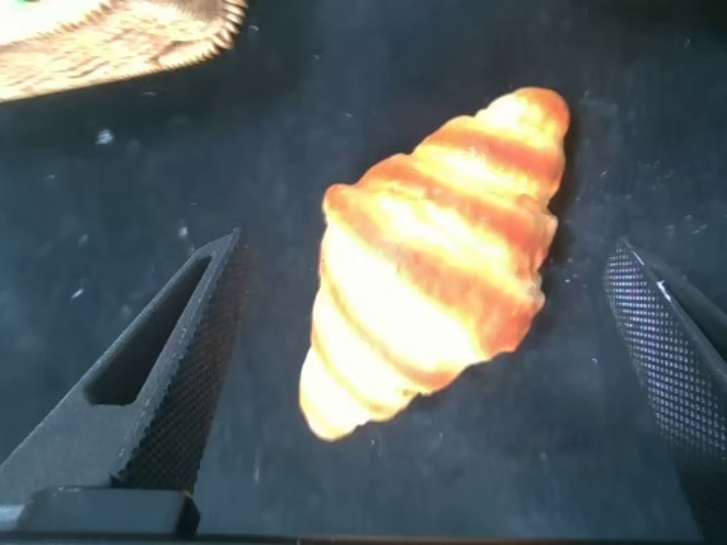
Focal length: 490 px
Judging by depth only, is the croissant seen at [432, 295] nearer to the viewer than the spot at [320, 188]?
Yes.
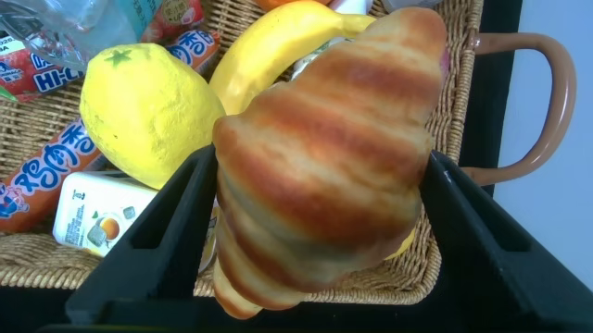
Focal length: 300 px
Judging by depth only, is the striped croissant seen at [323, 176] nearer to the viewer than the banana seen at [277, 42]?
Yes.
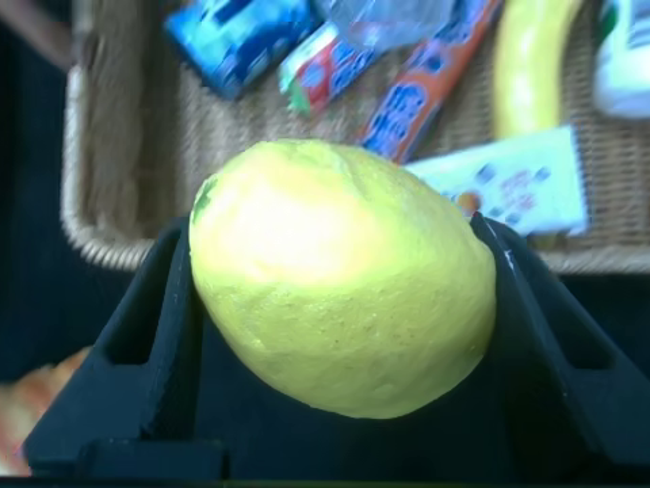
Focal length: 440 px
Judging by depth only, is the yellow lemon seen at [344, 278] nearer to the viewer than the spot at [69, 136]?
Yes.
